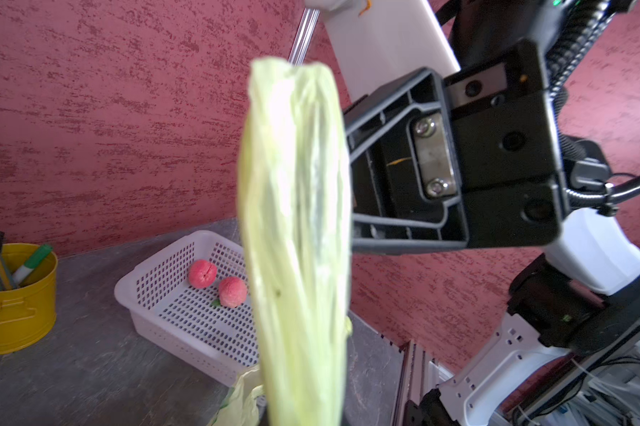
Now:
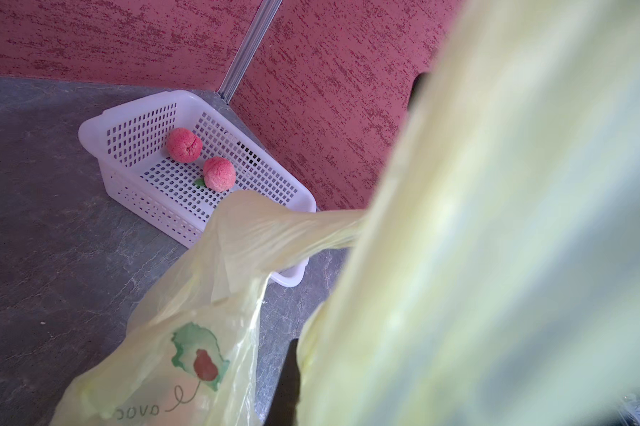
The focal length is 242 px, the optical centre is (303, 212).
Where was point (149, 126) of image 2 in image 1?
[171, 266]
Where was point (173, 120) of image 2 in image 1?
[193, 255]
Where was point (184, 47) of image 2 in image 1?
[204, 195]
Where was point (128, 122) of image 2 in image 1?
[154, 269]
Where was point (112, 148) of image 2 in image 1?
[141, 292]
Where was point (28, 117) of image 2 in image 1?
[88, 281]
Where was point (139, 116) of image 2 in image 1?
[162, 262]
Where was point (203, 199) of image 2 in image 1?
[218, 318]
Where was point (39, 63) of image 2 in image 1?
[101, 238]
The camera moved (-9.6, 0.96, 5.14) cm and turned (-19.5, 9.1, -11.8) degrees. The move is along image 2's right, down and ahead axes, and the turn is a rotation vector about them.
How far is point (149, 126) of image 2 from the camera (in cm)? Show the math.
In image 1: (171, 266)
Lens distortion: small
Without the rotation = (171, 266) rotated by (19.5, -9.1, 11.8) degrees = (115, 149)
Parallax in x = 115 - 149 = -34 px
Pixels from centre = 115 - 303 = -188 px
Depth = (focal length * move right - pixels from centre * move ahead) / parallax = (242 * (-9.6) - (-188) * 5.14) / (-34) = (-2323.2 - (-966.32)) / (-34) = -1356.88 / (-34) = 39.9 cm
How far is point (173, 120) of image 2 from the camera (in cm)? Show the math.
In image 1: (193, 255)
Lens distortion: small
Without the rotation = (193, 255) rotated by (19.5, -9.1, 11.8) degrees = (142, 142)
Parallax in x = 142 - 173 = -31 px
Pixels from centre = 142 - 303 = -161 px
Depth = (focal length * move right - pixels from centre * move ahead) / parallax = (242 * (-9.6) - (-161) * 5.14) / (-31) = (-2323.2 - (-827.54)) / (-31) = -1495.66 / (-31) = 48.2 cm
